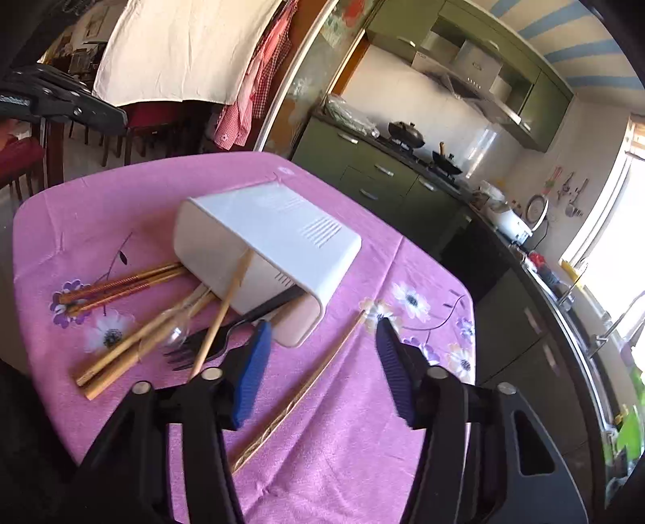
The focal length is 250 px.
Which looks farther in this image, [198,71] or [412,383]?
[198,71]

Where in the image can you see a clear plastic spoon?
[175,331]

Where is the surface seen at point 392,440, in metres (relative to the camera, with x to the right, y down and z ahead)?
(0.061, 0.147, 0.166)

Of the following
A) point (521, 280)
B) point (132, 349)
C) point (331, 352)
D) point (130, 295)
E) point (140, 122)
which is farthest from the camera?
point (140, 122)

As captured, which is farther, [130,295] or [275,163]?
[275,163]

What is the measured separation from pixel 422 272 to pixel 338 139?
1473mm

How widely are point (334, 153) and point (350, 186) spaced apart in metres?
0.27

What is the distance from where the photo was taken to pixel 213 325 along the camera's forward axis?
16.9 centimetres

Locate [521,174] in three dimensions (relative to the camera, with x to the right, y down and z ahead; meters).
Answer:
(1.775, -0.808, 1.537)

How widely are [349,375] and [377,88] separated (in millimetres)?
2294

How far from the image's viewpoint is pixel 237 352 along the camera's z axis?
3.60 inches

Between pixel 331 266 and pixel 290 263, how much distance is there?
0.04 metres

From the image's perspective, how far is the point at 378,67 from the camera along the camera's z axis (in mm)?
1618

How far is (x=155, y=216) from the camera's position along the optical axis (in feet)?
0.78

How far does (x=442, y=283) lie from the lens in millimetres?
431

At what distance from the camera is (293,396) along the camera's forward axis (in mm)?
168

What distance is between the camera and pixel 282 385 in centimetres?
17.2

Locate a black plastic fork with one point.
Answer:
(218, 340)

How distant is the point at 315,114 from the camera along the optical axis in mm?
1499
